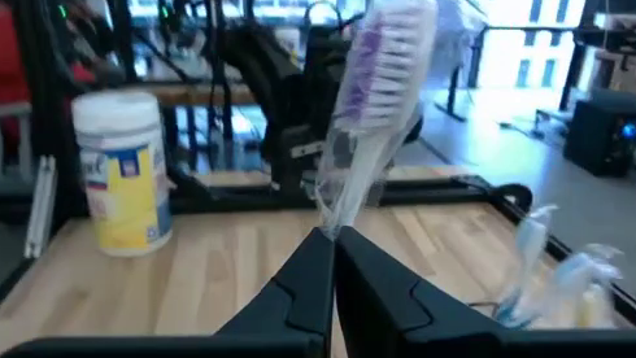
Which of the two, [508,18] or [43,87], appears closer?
[43,87]

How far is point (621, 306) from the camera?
51.1 centimetres

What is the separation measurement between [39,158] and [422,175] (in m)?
0.678

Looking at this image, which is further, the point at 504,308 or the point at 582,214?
the point at 582,214

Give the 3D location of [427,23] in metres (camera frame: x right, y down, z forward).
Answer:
(0.027, -0.039, 0.106)

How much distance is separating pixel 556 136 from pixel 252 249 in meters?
3.848

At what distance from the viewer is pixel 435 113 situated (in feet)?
14.301

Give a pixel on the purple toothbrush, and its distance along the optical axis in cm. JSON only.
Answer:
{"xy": [374, 70], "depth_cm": 10.7}

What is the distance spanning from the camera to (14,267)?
0.538m

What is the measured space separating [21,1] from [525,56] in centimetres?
525.3

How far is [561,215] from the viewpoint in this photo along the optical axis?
243.5 cm

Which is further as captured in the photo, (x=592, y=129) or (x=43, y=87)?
(x=592, y=129)

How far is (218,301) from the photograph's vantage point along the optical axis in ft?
1.639

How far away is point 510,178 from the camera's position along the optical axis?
9.533 feet

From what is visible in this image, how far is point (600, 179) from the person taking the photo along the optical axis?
9.675 feet

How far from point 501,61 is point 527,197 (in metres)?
4.691

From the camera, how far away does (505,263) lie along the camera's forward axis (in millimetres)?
597

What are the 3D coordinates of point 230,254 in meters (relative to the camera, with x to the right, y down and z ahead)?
(-0.124, 0.106, 0.589)
